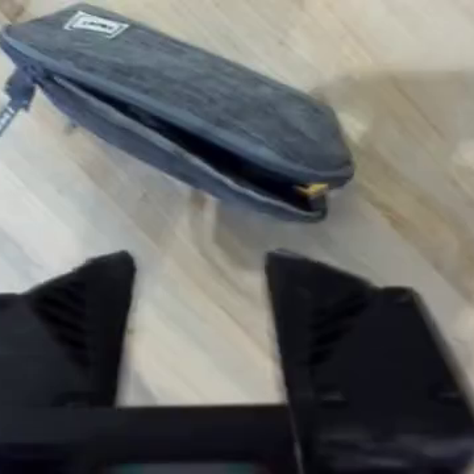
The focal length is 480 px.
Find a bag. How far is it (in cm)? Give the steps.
Location: (227, 129)
Endpoints: (18, 66), (350, 155)
Size in pixels = sqrt((350 - 18)^2 + (155 - 66)^2) = 344 px
True size ≈ 19.6 cm
Distance from the camera = focal length * true size / size in pixels = 480 * 19.6 / 344 = 27.3 cm
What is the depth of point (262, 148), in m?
0.25
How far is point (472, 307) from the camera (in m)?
0.33
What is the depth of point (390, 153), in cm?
32.2
